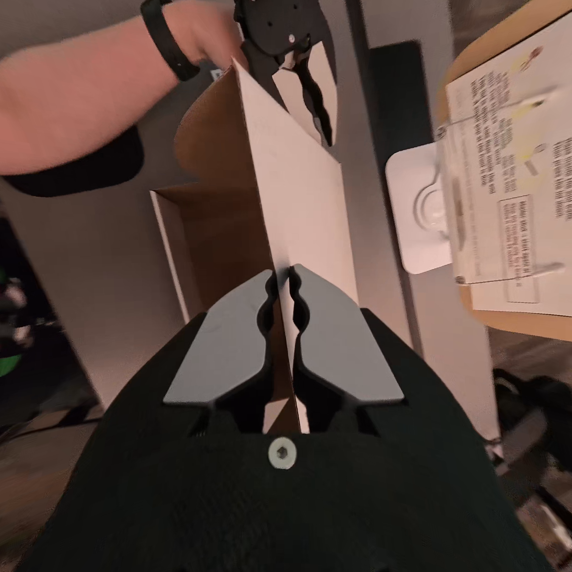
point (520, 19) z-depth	22.8 cm
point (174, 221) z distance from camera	34.2 cm
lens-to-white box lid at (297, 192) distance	17.0 cm
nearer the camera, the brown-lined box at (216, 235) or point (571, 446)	the brown-lined box at (216, 235)
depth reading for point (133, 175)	35.9 cm
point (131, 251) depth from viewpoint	37.8 cm
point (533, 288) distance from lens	28.1 cm
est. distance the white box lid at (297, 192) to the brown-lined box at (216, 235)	25.0 cm
